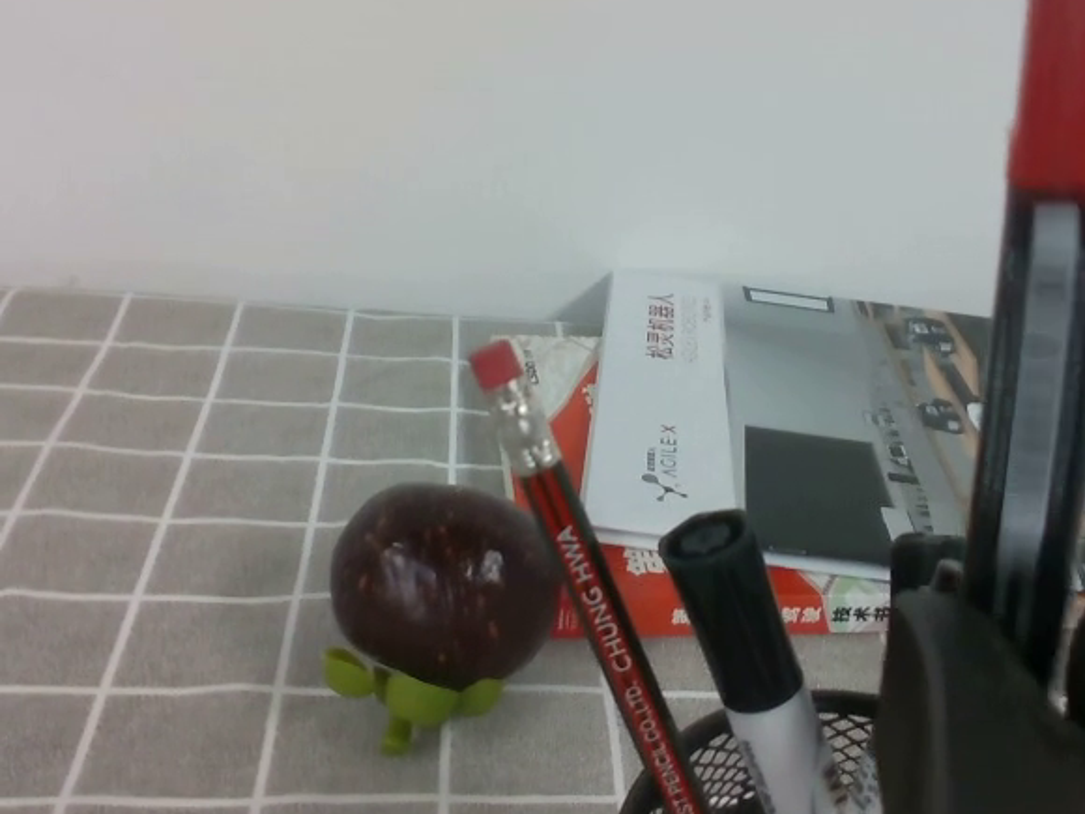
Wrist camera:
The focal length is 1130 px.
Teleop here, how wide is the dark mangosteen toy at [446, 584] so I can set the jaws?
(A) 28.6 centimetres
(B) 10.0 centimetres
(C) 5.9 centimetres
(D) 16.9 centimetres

C

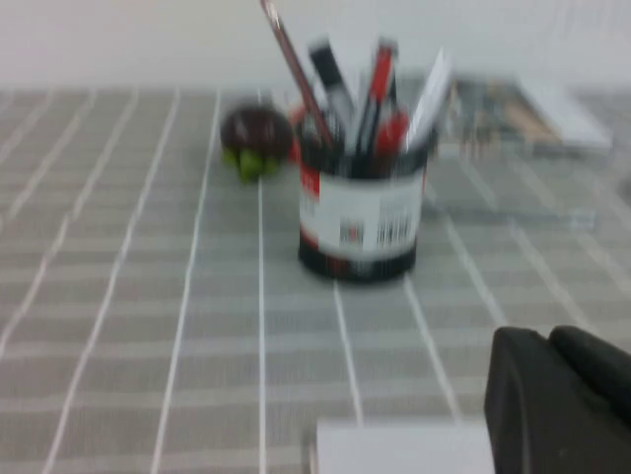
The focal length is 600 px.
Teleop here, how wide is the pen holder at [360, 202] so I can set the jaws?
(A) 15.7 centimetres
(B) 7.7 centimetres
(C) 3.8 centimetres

B

